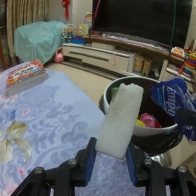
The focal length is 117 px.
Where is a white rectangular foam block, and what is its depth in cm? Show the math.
Position in the image: (121, 121)
Endpoints: (105, 114), (135, 124)
Size in pixels = sqrt((135 - 105)^2 + (124 - 114)^2) = 32 px
Real size: about 2.9 cm
Depth = focal length * real size / size in pixels = 117 * 2.9 / 32 = 10.6 cm
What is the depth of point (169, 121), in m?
0.303
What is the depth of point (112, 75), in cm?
141.1
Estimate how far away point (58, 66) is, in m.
1.626
